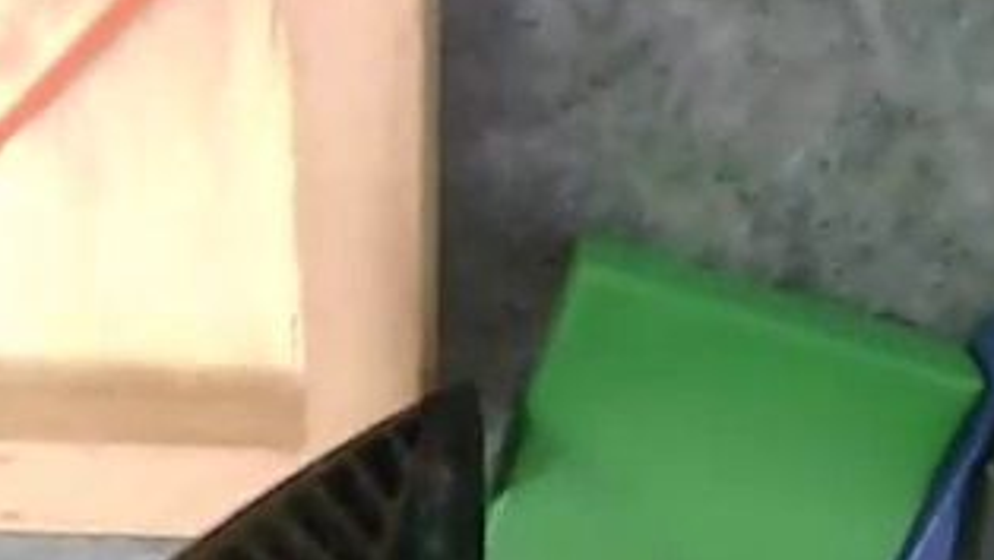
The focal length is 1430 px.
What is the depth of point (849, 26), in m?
0.113
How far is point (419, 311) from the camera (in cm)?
12.2
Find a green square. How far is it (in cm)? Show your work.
Location: (729, 441)
Edges: (516, 419), (908, 530)
Size in pixels = sqrt((908 - 516)^2 + (530 - 419)^2) = 407 px
Actual size: about 3.7 cm
Distance = focal length * actual size / size in pixels = 1430 * 3.7 / 407 = 13.0 cm
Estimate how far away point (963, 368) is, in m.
0.123
